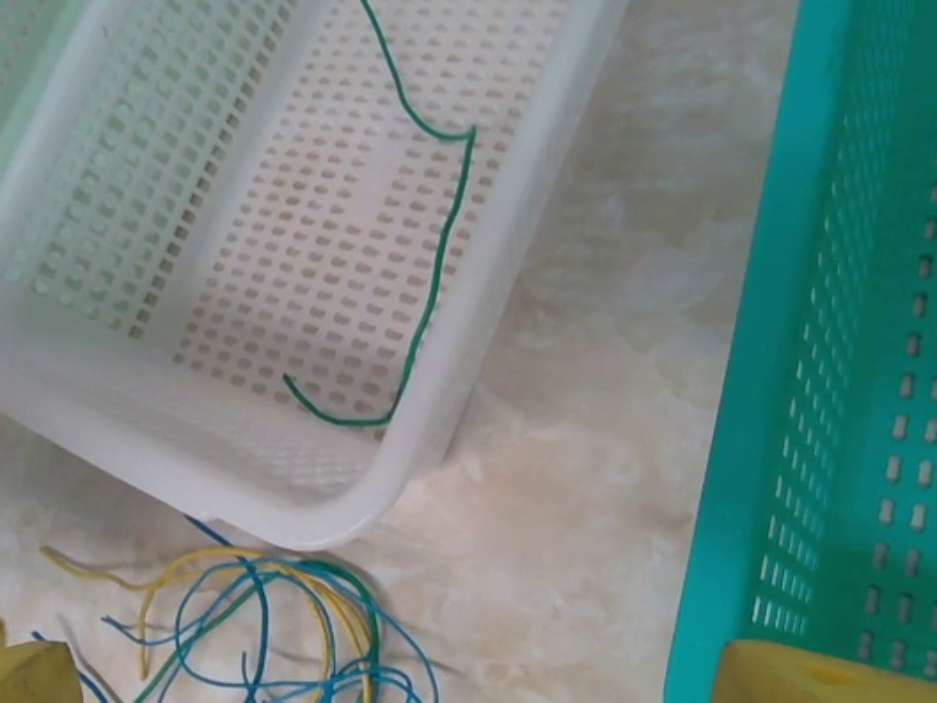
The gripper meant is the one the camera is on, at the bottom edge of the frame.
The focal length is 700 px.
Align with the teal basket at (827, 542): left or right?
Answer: Right
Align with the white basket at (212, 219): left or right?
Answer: Left
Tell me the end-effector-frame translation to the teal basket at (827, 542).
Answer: Right: 0.148 m, down: 0.070 m, forward: 0.123 m
